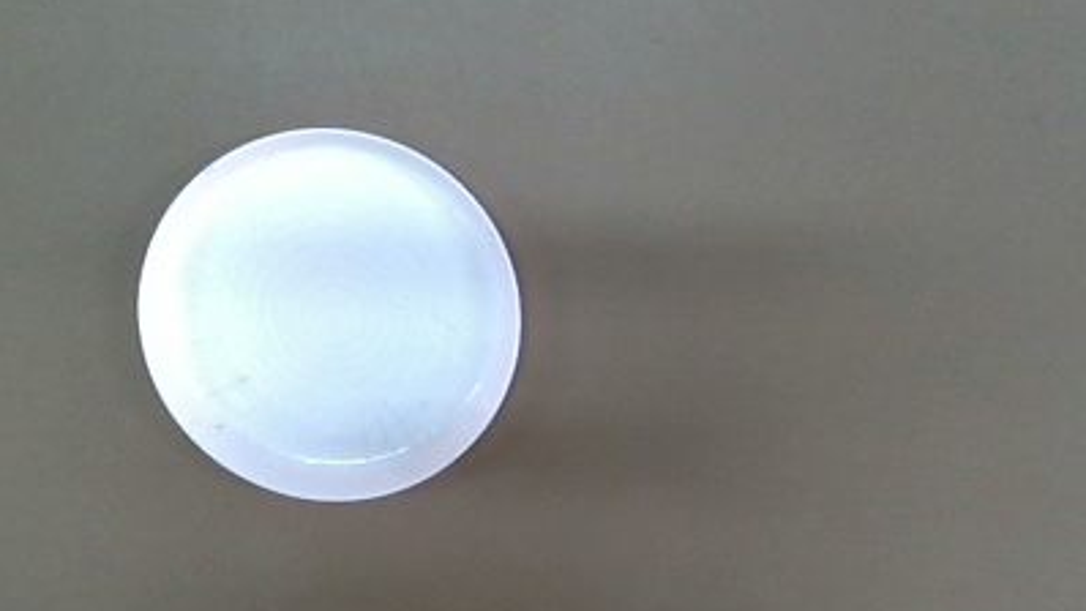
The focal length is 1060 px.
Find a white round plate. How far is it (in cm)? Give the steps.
Pixel: (328, 312)
Endpoints: (137, 315), (522, 315)
Size in pixels = 522 - 137 = 385 px
Physical size: about 18.7 cm
Distance from the camera = focal length * physical size / size in pixels = 1060 * 18.7 / 385 = 51.5 cm
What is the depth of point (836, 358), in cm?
53.4
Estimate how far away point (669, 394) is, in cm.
54.0
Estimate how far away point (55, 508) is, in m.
0.56
